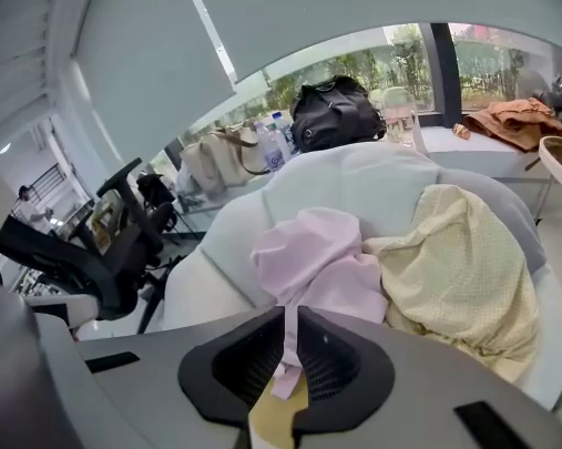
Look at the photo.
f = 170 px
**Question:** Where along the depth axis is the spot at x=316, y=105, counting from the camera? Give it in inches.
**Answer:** It's roughly 22.6 in from the lens.

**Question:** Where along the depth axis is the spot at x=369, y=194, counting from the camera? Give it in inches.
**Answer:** It's roughly 13.4 in from the lens.

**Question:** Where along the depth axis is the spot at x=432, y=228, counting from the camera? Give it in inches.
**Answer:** It's roughly 8.6 in from the lens.

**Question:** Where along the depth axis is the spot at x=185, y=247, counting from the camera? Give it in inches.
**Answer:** It's roughly 51.4 in from the lens.

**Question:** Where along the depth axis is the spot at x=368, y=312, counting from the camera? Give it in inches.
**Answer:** It's roughly 9.0 in from the lens.

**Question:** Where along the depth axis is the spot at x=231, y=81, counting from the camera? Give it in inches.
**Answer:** It's roughly 23.4 in from the lens.

